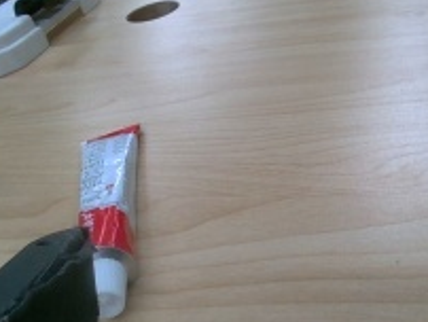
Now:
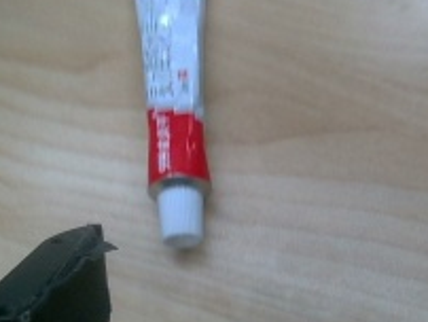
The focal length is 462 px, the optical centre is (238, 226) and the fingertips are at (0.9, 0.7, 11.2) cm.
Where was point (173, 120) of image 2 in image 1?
[98, 213]
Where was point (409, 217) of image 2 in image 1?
[328, 253]
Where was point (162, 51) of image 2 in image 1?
[95, 178]
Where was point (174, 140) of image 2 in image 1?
[98, 225]
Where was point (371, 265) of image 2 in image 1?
[299, 300]
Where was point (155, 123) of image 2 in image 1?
[83, 219]
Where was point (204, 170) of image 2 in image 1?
[129, 247]
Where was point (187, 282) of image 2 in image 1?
out of view
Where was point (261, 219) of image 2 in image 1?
[188, 285]
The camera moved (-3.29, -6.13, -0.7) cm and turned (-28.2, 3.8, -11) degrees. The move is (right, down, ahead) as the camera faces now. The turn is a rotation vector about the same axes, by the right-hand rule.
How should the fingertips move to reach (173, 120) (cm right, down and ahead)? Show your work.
Match in image 1: (98, 213)
Lens distortion: small
Corrected for the turn = (98, 213) rotated by (28.2, -3.8, 11) degrees = (67, -79)
Disparity in y = -79 − 120 = -199 px
Pixels from centre = -79 − 226 = -305 px
Depth = (focal length × move down − pixels from centre × move ahead) ÷ disparity = (462 × (-6.13) − (-305) × (-0.7)) ÷ (-199) = (-2832.06 − 213.5) ÷ (-199) = -3045.56 ÷ (-199) = 15.3 cm
Right of the camera = (x − centre x) × depth ÷ focal length = (173 − 238) × 15.3 ÷ 462 = -2.2 cm
Down from the camera = (y − centre y) × depth ÷ focal length = (120 − 226) × 15.3 ÷ 462 = -3.5 cm
From the fingertips = (right, down, depth) − fingertips = (-2.2, -3.5, 15.3) − (0.9, 0.7, 11.2) = (-3.1, -4.2, 4.1) cm
Between the fingers? no
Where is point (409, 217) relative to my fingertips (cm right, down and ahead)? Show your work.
Match in image 1: (328, 253)
Lens distortion: small
Corrected for the turn = (328, 253) rotated by (28.2, -3.8, 11) degrees = (319, 31)
Disparity in y = 31 − 217 = -186 px
Pixels from centre = 31 − 226 = -195 px
Depth = (focal length × move down − pixels from centre × move ahead) ÷ disparity = (462 × (-6.13) − (-195) × (-0.7)) ÷ (-186) = (-2832.06 − 136.5) ÷ (-186) = -2968.56 ÷ (-186) = 16.0 cm
Right of the camera = (x − centre x) × depth ÷ focal length = (409 − 238) × 16.0 ÷ 462 = 5.9 cm
Down from the camera = (y − centre y) × depth ÷ focal length = (217 − 226) × 16.0 ÷ 462 = -0.3 cm
From the fingertips = (right, down, depth) − fingertips = (5.9, -0.3, 16.0) − (0.9, 0.7, 11.2) = (5.0, -1.0, 4.8) cm
Between the fingers? no
